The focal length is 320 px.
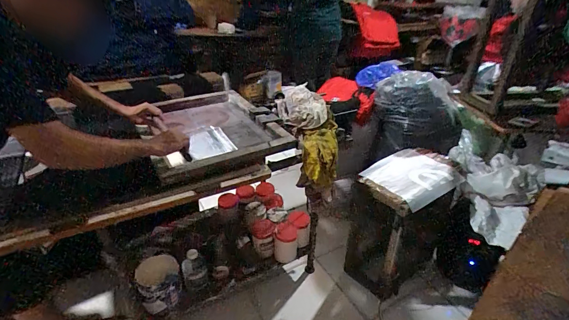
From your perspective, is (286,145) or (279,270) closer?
(286,145)

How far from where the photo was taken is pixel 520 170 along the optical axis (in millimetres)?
1383

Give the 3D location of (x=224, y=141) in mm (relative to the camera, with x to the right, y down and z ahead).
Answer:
(-239, -73, 1248)

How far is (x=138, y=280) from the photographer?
1164 mm

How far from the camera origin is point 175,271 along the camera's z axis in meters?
1.204

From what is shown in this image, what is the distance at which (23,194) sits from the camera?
0.849 meters

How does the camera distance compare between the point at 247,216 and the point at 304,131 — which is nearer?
the point at 304,131

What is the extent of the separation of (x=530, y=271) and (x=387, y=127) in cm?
86.4

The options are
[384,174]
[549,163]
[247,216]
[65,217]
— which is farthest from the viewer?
[247,216]

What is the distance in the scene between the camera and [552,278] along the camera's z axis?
1.020 m

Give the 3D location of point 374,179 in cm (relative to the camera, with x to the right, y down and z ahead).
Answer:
(38.8, 8.2, 136.8)

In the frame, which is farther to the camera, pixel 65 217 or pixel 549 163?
pixel 549 163

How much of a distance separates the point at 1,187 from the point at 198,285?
0.796m

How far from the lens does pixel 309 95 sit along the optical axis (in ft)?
4.698

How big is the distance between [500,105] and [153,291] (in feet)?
5.992

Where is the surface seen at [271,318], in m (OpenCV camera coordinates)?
(-0.058, 0.704, 1.401)

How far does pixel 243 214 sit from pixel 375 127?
834mm

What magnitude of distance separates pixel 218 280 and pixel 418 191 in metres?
0.918

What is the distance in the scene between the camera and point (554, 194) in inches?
38.01

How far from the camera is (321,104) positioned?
1.331 m

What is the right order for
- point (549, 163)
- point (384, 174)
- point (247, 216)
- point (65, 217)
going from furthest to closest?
point (247, 216) > point (384, 174) > point (549, 163) > point (65, 217)

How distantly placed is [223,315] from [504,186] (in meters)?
1.325

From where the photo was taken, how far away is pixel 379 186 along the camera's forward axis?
1296 millimetres
